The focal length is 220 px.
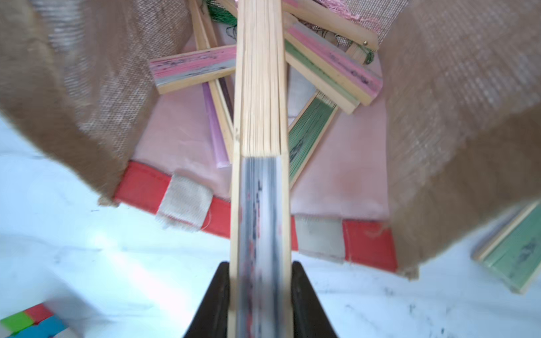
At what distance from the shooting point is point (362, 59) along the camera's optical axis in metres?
0.25

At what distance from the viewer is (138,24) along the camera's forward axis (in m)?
0.17

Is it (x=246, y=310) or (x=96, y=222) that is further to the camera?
(x=96, y=222)

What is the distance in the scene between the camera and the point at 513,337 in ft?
0.80

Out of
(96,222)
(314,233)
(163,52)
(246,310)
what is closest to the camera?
(246,310)

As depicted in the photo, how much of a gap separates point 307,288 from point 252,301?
0.77 inches

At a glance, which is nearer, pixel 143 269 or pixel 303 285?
pixel 303 285

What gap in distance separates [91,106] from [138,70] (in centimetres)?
6.0

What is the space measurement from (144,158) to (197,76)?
0.263 ft

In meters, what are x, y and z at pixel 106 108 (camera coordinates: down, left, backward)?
(-0.040, 0.116, -0.148)

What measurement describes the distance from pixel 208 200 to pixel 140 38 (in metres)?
0.14

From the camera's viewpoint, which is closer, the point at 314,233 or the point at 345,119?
the point at 314,233

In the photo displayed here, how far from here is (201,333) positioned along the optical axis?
63mm

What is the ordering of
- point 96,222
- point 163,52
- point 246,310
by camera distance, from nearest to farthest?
point 246,310, point 163,52, point 96,222

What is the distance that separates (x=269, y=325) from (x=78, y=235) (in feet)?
0.84

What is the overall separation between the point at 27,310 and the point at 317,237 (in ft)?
0.88

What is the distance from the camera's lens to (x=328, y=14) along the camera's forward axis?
0.24m

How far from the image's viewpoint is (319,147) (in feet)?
0.66

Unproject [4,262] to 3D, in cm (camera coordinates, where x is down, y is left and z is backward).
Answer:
(9.0, 27.3, -22.1)

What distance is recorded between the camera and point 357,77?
20.6cm

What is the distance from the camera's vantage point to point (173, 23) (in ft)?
0.69

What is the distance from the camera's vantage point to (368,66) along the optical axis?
252mm

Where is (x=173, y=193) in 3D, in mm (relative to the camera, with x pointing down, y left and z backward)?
(17, 75, -168)
